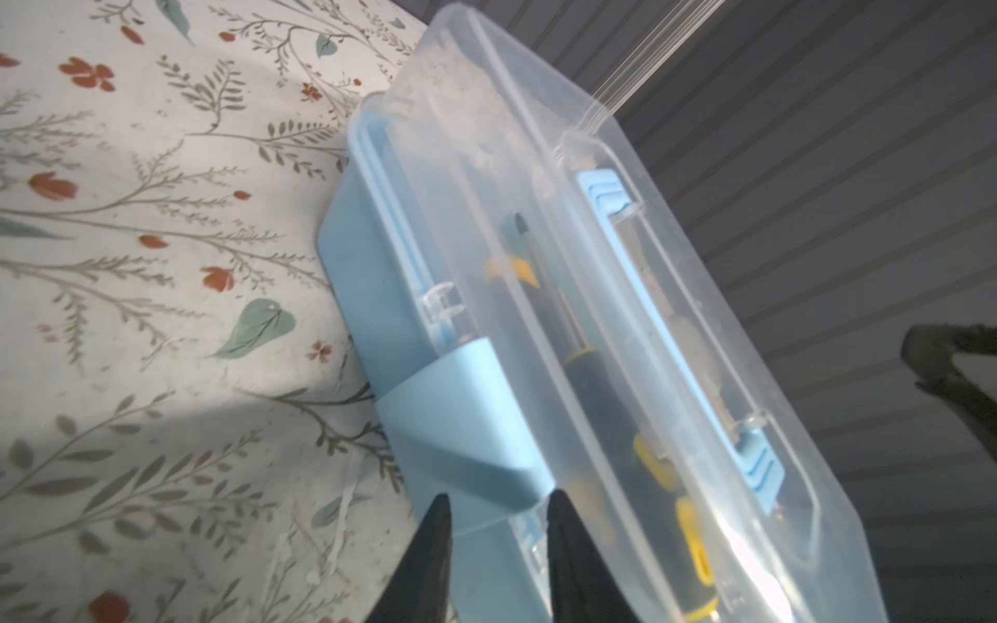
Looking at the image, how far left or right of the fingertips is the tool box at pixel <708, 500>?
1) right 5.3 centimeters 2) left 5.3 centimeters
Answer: 1)
